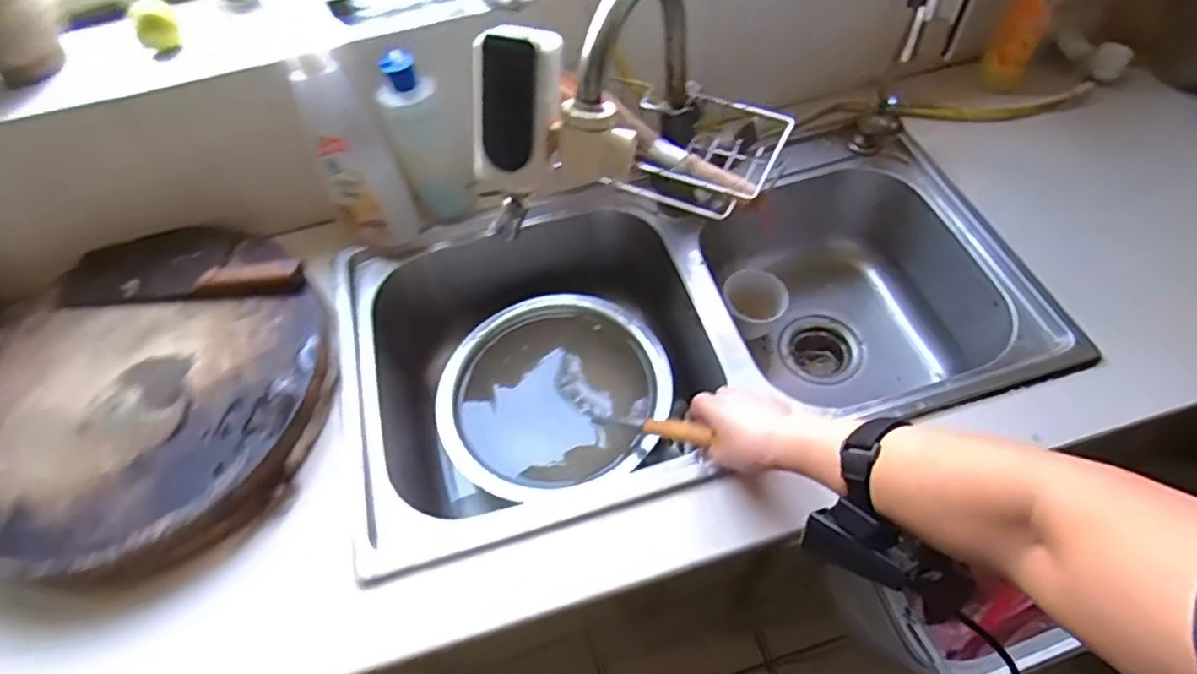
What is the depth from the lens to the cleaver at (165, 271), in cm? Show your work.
Edge pixels: (58, 285), (300, 268)
Real span across the view ≈ 27.9 cm
Span in the image = √((300 − 58)² + (285 − 268)²) = 243 px
Focal length ≈ 640 px
Depth = focal length × real span / span in the image = 640 × 27.9 / 243 = 73.5 cm
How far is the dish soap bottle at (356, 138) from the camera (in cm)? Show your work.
Edge pixels: (308, 53), (394, 248)
Real span across the view ≈ 24.0 cm
Span in the image = √((394 − 308)² + (248 − 53)²) = 213 px
Depth = focal length × real span / span in the image = 640 × 24.0 / 213 = 72.1 cm
